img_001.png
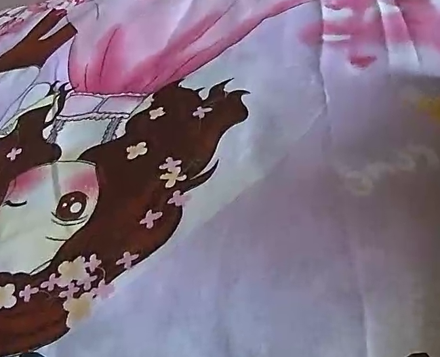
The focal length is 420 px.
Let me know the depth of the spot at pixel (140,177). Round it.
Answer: 22 centimeters.
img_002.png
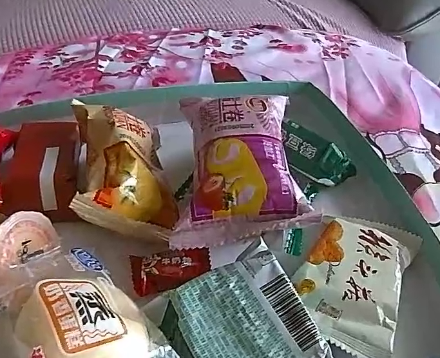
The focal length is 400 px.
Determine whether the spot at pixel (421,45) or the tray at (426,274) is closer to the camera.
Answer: The tray at (426,274).
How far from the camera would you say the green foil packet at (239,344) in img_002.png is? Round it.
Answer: 14 centimeters.
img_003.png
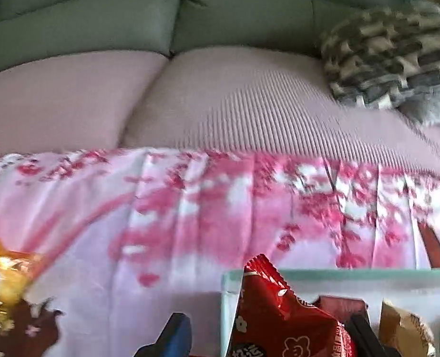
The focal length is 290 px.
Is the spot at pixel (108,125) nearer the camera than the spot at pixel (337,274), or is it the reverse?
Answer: The spot at pixel (337,274).
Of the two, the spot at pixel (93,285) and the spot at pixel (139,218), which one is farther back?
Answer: The spot at pixel (139,218).
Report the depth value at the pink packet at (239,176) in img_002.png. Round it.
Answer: 17 centimeters.
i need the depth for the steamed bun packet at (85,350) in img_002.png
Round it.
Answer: 11 centimeters.
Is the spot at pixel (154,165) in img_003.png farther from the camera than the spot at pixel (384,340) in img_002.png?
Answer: Yep.
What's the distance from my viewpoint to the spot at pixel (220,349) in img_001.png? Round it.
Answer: 15 centimeters.
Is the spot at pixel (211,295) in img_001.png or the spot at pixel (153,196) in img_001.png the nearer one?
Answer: The spot at pixel (211,295) in img_001.png.
